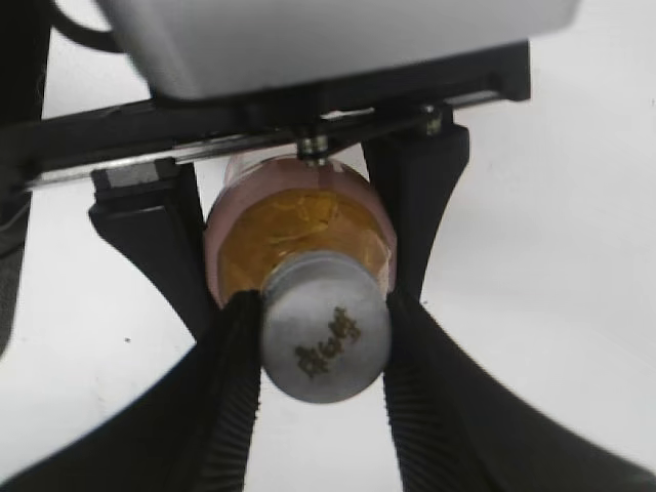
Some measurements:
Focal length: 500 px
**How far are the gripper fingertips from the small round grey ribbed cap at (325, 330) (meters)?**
0.019

